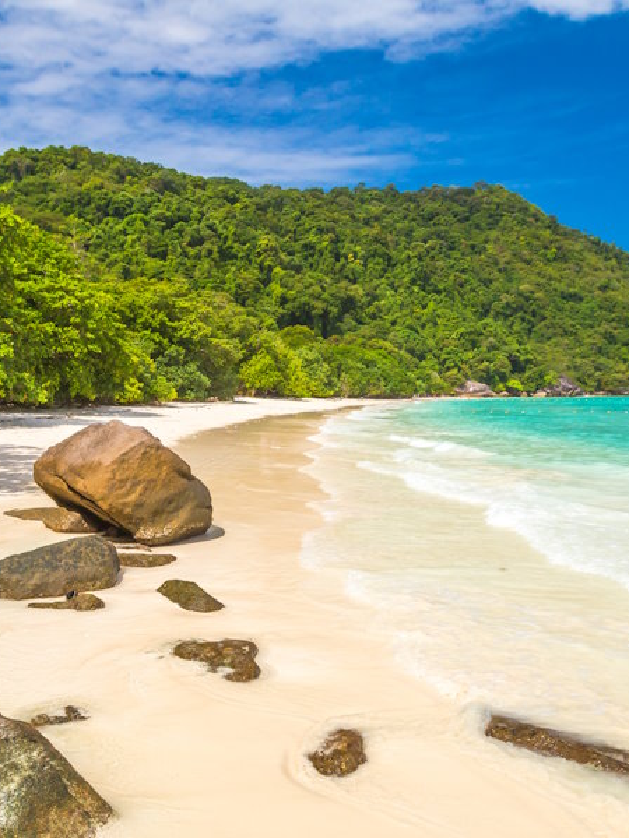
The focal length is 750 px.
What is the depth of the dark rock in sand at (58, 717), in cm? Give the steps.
Endpoints: (28, 721), (83, 711)
Actual size: about 28.6 cm
Apparent size = sqrt((83 - 28)^2 + (721 - 711)^2) = 56 px
Distance = focal length * actual size / apparent size = 750 * 28.6 / 56 = 383.0 cm
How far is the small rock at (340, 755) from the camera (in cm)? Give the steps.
Endpoints: (307, 755), (367, 755)
Actual size: about 29.1 cm
Apparent size = 367 - 307 = 60 px
Distance = focal length * actual size / apparent size = 750 * 29.1 / 60 = 363.8 cm
